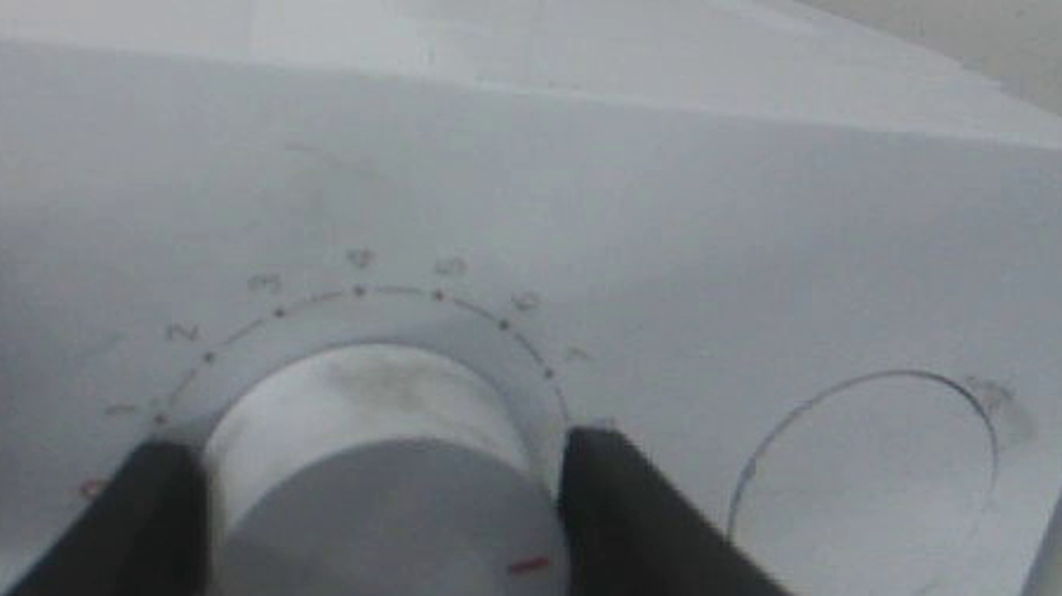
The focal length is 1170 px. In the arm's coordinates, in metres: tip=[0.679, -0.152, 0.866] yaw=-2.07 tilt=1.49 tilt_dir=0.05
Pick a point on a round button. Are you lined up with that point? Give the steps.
Round button: at (853, 488)
Going straight down, the gripper lands at: (363, 527)
Gap right in the image ≈ 0.000 m
Gap up in the image ≈ 0.009 m
Image right, in the arm's axes = (cos(yaw), sin(yaw)) = (cos(-2.07), sin(-2.07)) = (-0.479, -0.878)
Image up, in the arm's axes = (-sin(yaw), cos(yaw)) = (0.878, -0.479)
Move = gap right × image right + gap up × image up = 0.000 × (-0.479, -0.878) + 0.009 × (0.878, -0.479) = (0.008, -0.004) m
Goal = tip + move = (0.679, -0.152) + (0.008, -0.004) = (0.687, -0.156) m
Distance to move = √(0.008² + (-0.004)²) = 0.009 m
Lined up (within 0.02 m)? 0.009 < 0.02, so yes
